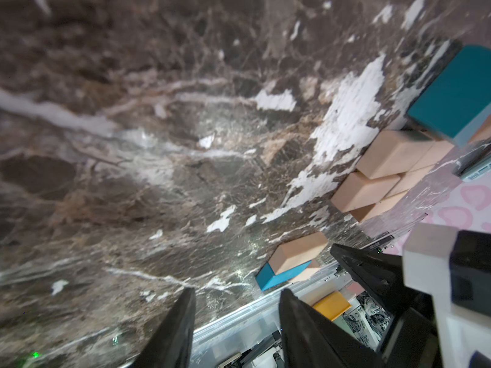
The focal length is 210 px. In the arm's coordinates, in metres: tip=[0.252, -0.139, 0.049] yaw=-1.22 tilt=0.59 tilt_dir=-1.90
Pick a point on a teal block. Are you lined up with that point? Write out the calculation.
Teal block: at (465, 92)
Where the gripper would land: (206, 230)
Gap right in the picture ≈ 0.154 m
Gap up in the picture ≈ 0.051 m
Picture right, in the arm's axes = (cos(yaw), sin(yaw)) = (cos(-1.22), sin(-1.22)) = (0.344, -0.939)
Picture up, in the arm's axes = (-sin(yaw), cos(yaw)) = (0.939, 0.344)
Move = gap right × picture right + gap up × picture up = 0.154 × (0.344, -0.939) + 0.051 × (0.939, 0.344) = (0.101, -0.127) m
Target = tip + move = (0.252, -0.139) + (0.101, -0.127) = (0.353, -0.266) m
Length of the move = √(0.101² + (-0.127)²) = 0.162 m
Lined up (within 0.02 m)? 0.162 ≥ 0.02, so no
